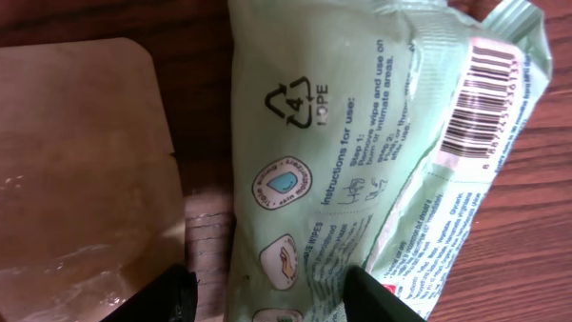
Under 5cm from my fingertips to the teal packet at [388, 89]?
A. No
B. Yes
A
